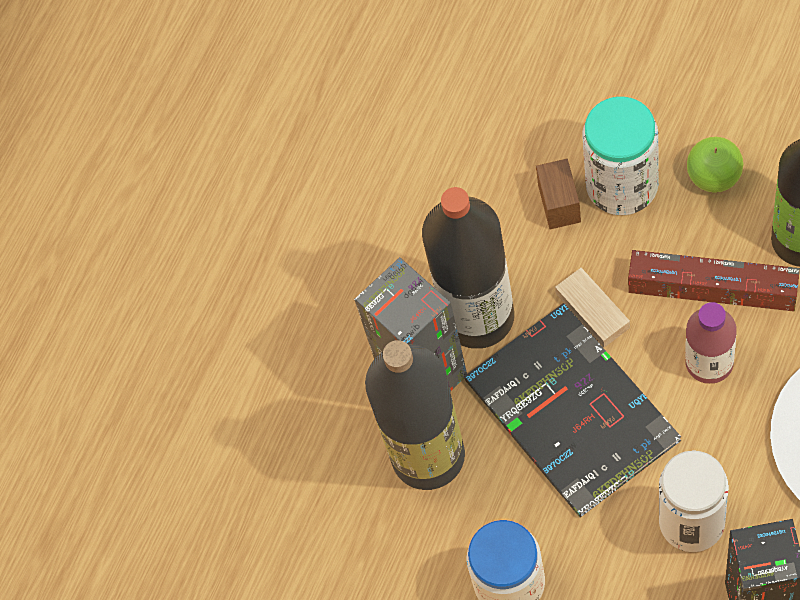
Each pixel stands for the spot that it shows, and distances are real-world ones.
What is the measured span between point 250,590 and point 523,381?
403 mm

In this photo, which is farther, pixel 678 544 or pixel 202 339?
pixel 202 339

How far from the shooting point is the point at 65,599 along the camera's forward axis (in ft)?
7.929

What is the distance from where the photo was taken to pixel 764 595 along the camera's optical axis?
216.5cm

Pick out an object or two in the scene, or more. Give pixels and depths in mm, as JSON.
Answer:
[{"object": "jar", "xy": [692, 501], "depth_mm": 2225}, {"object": "book", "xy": [572, 409], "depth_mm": 2425}]

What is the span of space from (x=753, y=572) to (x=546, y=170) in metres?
0.608

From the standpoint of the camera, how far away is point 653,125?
241.1cm

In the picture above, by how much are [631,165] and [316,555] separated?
584 millimetres

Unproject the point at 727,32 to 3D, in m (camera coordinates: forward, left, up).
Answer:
(2.623, -0.416, 0.339)

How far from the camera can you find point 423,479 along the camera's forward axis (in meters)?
2.386

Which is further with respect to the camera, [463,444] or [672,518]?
[463,444]

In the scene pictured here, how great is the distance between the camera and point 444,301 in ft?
7.474

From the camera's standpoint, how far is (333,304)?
2532 mm

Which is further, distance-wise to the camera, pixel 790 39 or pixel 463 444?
pixel 790 39

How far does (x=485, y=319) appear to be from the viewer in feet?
7.912

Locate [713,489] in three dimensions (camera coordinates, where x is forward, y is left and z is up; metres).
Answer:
(2.228, -0.338, -0.204)

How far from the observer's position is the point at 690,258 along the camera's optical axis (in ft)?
8.049

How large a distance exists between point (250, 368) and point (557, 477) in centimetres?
40.1
